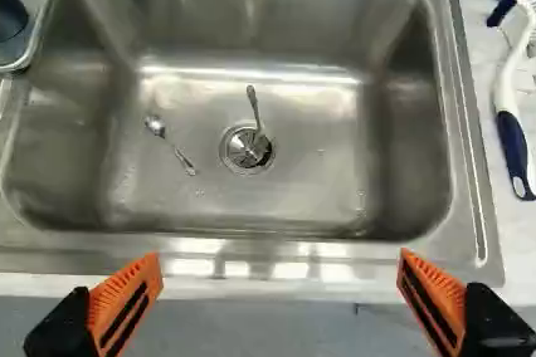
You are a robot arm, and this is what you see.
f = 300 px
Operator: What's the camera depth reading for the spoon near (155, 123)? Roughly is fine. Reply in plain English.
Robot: Estimated at 583mm.
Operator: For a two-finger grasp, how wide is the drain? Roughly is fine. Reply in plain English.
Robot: That'd be about 106mm.
